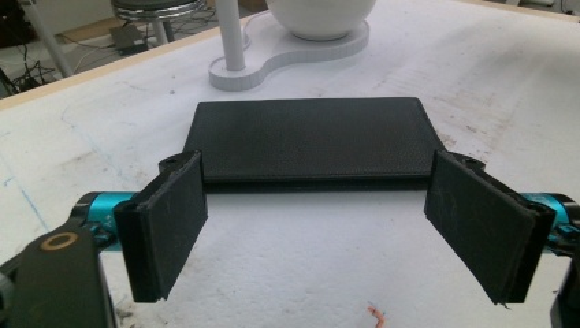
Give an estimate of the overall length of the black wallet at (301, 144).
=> 18.6 centimeters.
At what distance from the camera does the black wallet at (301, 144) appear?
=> 21.7 centimeters.
